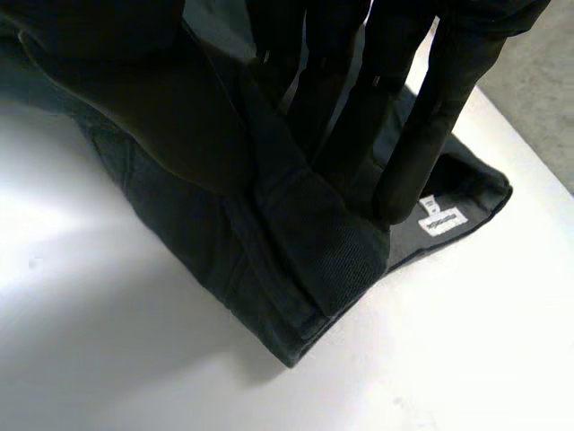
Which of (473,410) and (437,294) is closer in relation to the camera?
(473,410)

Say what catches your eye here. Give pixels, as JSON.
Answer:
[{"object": "white label", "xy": [441, 218]}]

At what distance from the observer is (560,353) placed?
0.295m

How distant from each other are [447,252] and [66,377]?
0.268 metres

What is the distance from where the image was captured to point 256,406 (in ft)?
0.504

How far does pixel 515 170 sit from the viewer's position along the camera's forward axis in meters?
0.490

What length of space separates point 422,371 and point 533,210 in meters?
0.338

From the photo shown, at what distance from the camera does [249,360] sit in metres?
0.163

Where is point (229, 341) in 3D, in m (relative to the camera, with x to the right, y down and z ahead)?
(-0.025, 0.060, 0.163)

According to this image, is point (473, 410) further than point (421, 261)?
No

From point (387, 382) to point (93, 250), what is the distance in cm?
16.5

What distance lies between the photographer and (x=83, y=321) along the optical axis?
5.51 inches

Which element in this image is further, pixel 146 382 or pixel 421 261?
pixel 421 261

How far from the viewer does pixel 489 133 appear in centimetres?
52.0

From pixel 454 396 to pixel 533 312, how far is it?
15.2cm

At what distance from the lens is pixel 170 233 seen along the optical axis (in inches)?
6.57

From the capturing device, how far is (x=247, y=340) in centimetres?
16.7

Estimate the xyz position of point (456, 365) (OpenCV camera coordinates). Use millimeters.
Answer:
(112, 99, 227)
